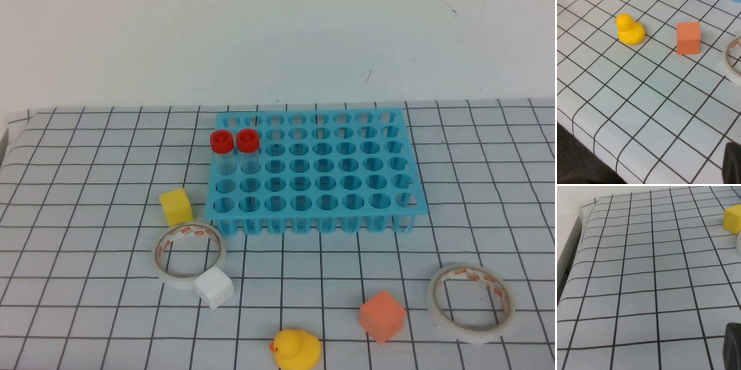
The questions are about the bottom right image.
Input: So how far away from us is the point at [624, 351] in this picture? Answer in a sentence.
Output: The z-distance from the camera to the point at [624, 351] is 10 inches.
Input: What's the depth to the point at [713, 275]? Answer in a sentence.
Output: The point at [713, 275] lies at roughly 13 inches from the camera.
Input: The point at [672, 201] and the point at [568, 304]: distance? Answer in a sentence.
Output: The vector from the point at [672, 201] to the point at [568, 304] has a length of 14 inches.
